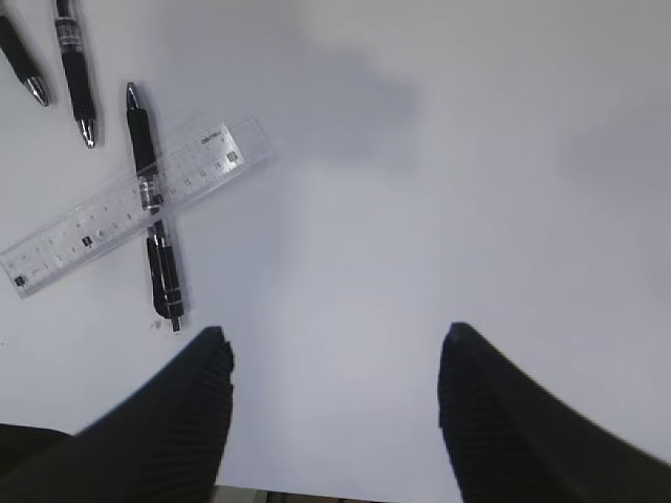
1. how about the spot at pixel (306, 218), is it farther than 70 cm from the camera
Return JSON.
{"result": false}
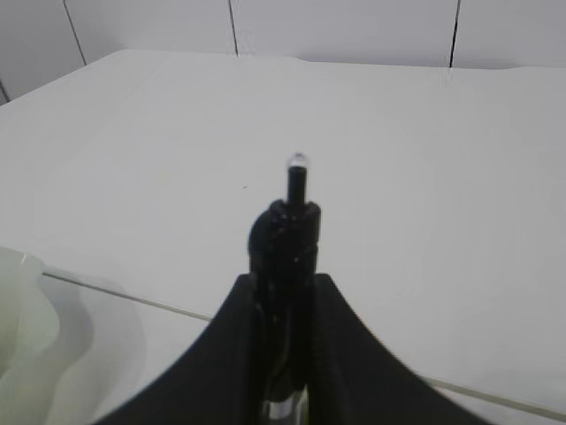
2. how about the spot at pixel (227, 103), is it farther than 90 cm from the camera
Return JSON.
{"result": false}
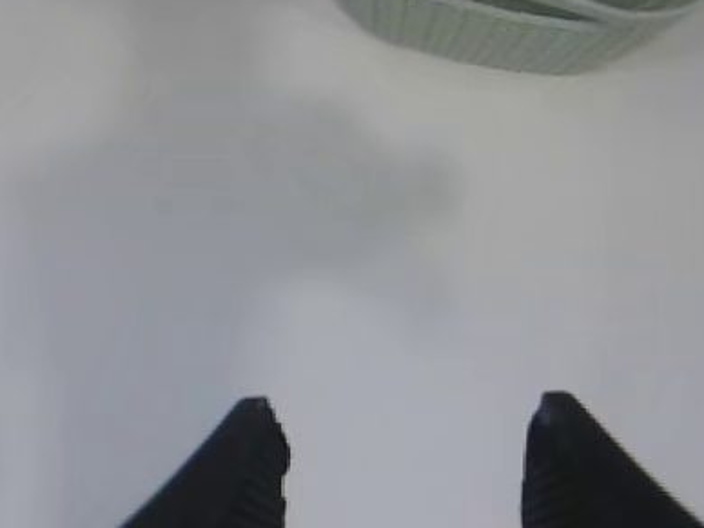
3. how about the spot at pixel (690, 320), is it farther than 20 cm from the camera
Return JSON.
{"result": true}
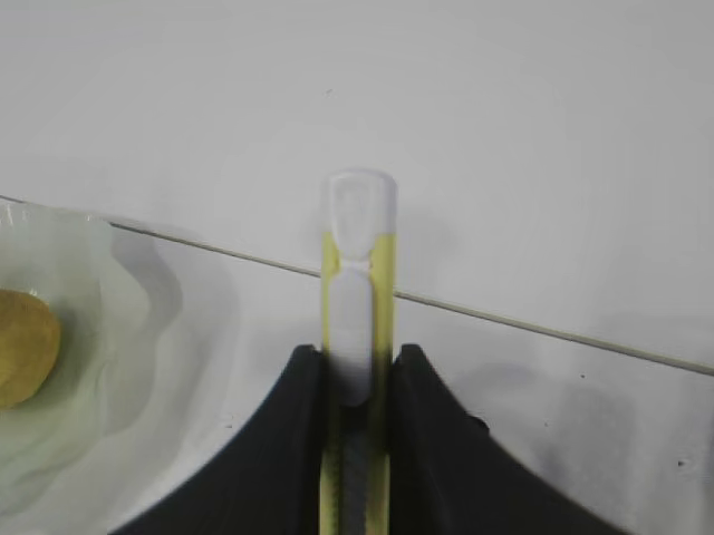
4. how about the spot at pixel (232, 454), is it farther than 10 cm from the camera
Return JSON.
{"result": false}
